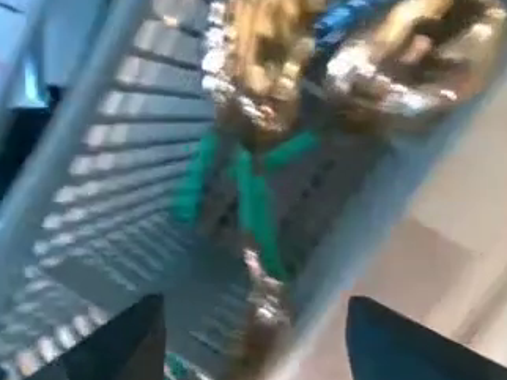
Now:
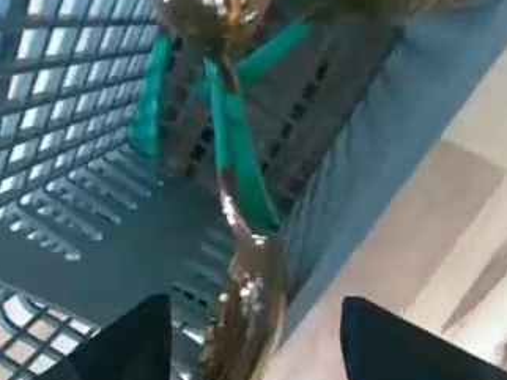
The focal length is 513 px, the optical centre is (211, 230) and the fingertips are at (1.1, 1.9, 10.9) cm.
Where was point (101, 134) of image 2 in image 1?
[151, 199]
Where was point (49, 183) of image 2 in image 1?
[110, 233]
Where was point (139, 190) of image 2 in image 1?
[175, 245]
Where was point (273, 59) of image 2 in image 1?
[290, 153]
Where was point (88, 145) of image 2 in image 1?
[141, 207]
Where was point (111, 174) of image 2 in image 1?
[154, 231]
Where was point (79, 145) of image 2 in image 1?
[134, 206]
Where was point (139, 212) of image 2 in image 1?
[175, 262]
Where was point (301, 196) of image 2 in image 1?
[304, 261]
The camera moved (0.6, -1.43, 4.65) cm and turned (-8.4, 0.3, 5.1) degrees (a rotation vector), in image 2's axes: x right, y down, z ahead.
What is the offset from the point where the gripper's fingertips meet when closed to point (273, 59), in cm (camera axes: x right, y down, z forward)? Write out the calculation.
Match in image 1: (290, 153)
Lens distortion: small
Without the rotation = (290, 153) rotated by (8.4, -0.3, -5.1) degrees = (279, 67)
Shift in y = 67 − 59 = 8 px, too small to triangulate
Depth ≈ 21.6 cm
Right of the camera = (x − centre x) × depth ÷ focal length = (273 − 211) × 21.6 ÷ 513 = 2.6 cm
Down from the camera = (y − centre y) × depth ÷ focal length = (59 − 230) × 21.6 ÷ 513 = -7.2 cm
Offset = (right, down, depth) − fingertips = (2.6, -7.2, 21.6) − (1.1, 1.9, 10.9) = (1.5, -9.1, 10.7) cm
Would closing now pinch that exact spot? no
